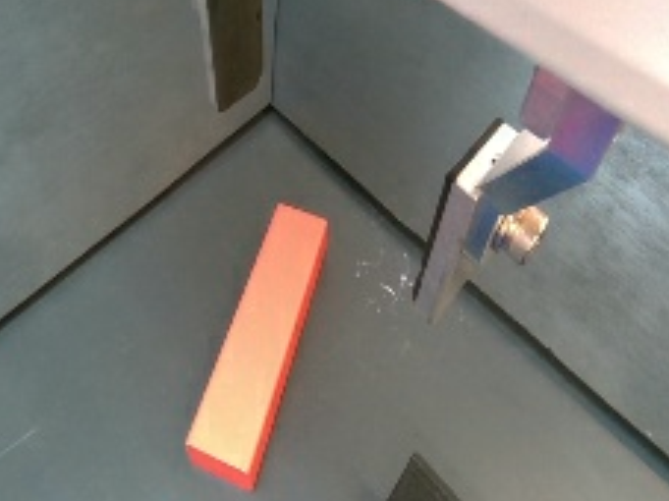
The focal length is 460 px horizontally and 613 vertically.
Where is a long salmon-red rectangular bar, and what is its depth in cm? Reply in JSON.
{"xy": [257, 343], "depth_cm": 29.3}
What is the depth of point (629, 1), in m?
0.055
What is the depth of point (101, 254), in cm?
35.7
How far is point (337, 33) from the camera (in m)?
0.396
